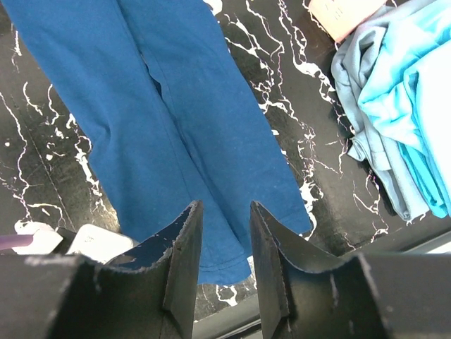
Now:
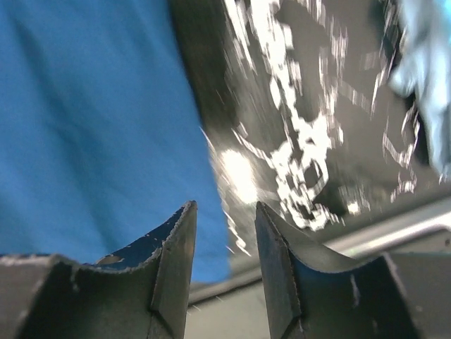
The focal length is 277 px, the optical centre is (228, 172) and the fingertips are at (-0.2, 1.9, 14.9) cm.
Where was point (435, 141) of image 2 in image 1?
[391, 195]
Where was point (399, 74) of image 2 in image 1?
[353, 147]
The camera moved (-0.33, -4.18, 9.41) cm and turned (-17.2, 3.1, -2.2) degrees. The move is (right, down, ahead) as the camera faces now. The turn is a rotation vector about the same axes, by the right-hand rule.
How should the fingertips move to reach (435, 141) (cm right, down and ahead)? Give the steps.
In image 1: (391, 195)
Lens distortion: small
Without the rotation = (391, 195) rotated by (17.2, -3.1, 2.2) degrees = (375, 117)
Parallax in x = 375 - 435 = -60 px
Pixels from centre = 375 - 228 = 147 px
Depth = (focal length * move right - pixels from centre * move ahead) / parallax = (277 * (-0.33) - 147 * 9.41) / (-60) = (-91.41 - 1383.27) / (-60) = -1474.68 / (-60) = 24.6 cm
Right of the camera ≈ 18.7 cm
Down from the camera ≈ -2.8 cm
From the fingertips = (right, down, depth) - fingertips = (18.7, -2.8, 24.6) - (-0.2, 1.9, 14.9) = (18.9, -4.7, 9.7) cm
If I closed now, would that point be between the fingertips? no
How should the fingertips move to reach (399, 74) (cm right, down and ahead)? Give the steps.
In image 1: (353, 147)
Lens distortion: small
Without the rotation = (353, 147) rotated by (17.2, -3.1, 2.2) degrees = (346, 65)
Parallax in x = 346 - 399 = -53 px
Pixels from centre = 346 - 228 = 118 px
Depth = (focal length * move right - pixels from centre * move ahead) / parallax = (277 * (-0.33) - 118 * 9.41) / (-53) = (-91.41 - 1110.38) / (-53) = -1201.79 / (-53) = 22.7 cm
Right of the camera ≈ 14.2 cm
Down from the camera ≈ -8.1 cm
From the fingertips = (right, down, depth) - fingertips = (14.2, -8.1, 22.7) - (-0.2, 1.9, 14.9) = (14.4, -10.0, 7.8) cm
If I closed now, would that point be between the fingertips? no
